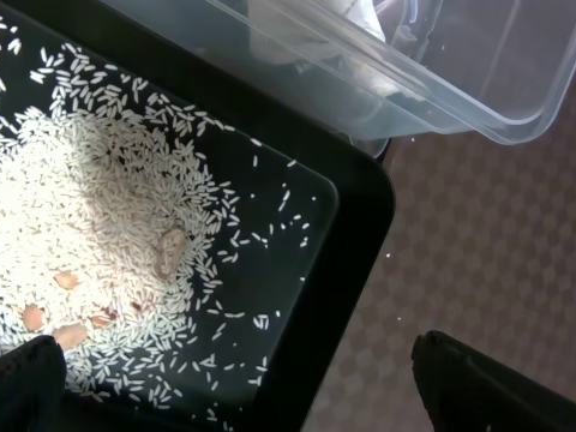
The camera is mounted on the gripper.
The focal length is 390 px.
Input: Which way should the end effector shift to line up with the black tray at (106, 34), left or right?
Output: left
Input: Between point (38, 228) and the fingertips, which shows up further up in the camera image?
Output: point (38, 228)
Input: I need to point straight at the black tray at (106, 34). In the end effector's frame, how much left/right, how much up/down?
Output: left by 6.1cm, up by 6.9cm
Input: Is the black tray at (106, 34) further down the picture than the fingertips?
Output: no
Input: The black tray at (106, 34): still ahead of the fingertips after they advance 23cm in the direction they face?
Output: no
